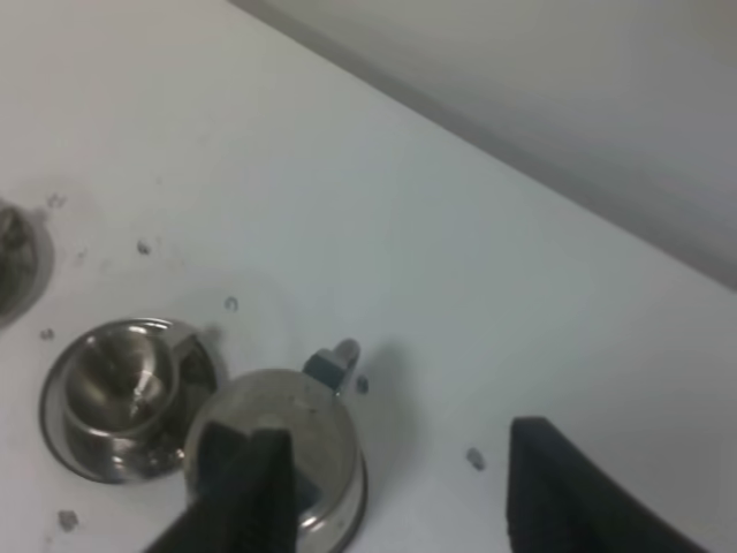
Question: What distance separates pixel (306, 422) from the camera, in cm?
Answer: 30.1

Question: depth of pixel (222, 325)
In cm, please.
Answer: 41.9

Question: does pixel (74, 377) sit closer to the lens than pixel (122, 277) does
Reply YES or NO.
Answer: YES

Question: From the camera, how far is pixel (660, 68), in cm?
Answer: 41.9

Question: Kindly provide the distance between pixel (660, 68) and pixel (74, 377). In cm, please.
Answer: 37.1

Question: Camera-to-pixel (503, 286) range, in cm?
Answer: 44.5

